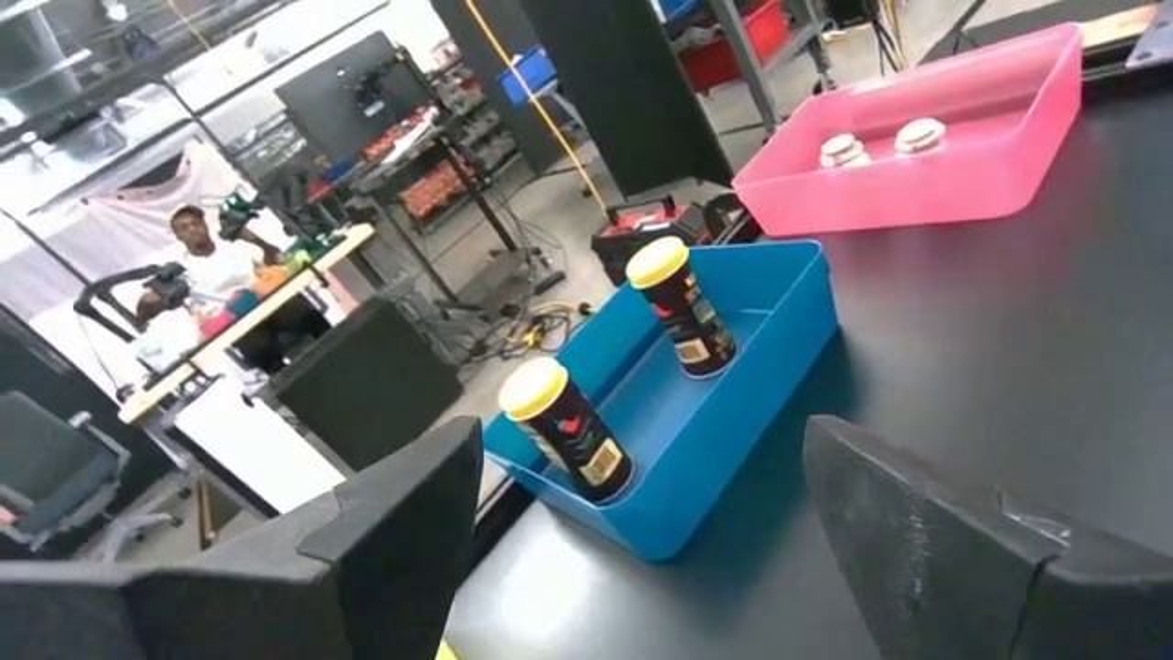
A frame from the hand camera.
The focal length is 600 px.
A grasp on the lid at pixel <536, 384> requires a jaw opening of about 2.0 in.
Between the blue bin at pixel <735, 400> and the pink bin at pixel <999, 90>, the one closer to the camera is the blue bin.
